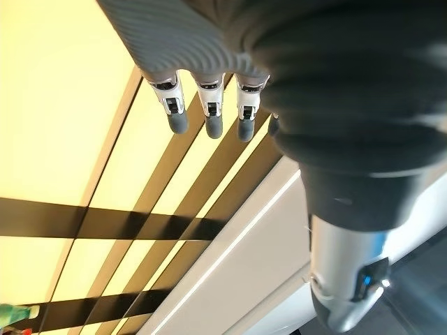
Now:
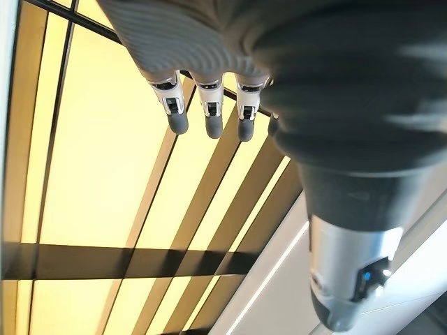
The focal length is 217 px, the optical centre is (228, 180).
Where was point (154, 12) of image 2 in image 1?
on the gripper
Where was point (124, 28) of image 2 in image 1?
on the gripper
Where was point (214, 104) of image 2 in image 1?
on the gripper
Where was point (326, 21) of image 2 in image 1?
on the gripper
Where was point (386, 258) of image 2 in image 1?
on the gripper
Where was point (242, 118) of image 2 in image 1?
on the gripper
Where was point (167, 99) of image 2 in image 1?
on the gripper
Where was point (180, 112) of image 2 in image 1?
on the gripper
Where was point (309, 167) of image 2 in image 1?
on the gripper
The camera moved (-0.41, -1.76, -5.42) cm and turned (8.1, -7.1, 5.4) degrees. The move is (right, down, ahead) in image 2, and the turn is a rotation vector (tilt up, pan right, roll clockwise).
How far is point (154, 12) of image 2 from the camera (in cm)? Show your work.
Match in image 1: it moves with the camera, so can't triangulate
Depth ≈ 6.9 cm
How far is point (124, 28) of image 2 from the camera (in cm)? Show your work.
Match in image 1: it moves with the camera, so can't triangulate
Depth ≈ 7.6 cm
